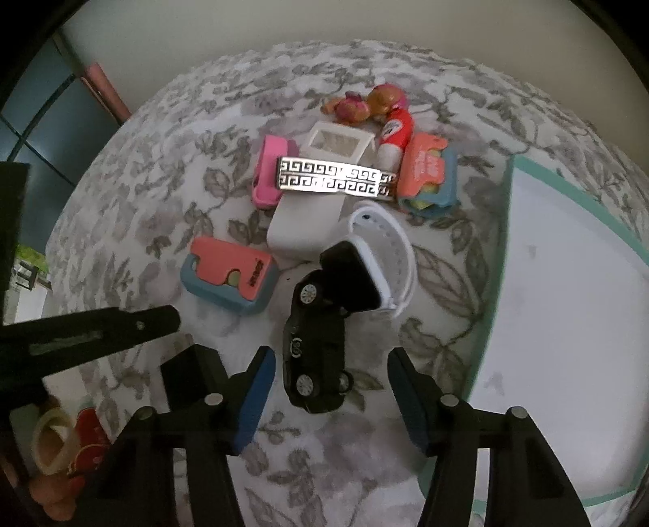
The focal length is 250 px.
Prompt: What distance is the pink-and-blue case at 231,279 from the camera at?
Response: 14.7 cm

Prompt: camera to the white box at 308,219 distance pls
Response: 14.3 cm

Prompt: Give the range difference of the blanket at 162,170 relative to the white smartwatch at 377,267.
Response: 12.5 cm

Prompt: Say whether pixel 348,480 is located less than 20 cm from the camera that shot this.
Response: Yes

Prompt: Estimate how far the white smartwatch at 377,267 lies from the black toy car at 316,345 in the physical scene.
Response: 4.6 cm

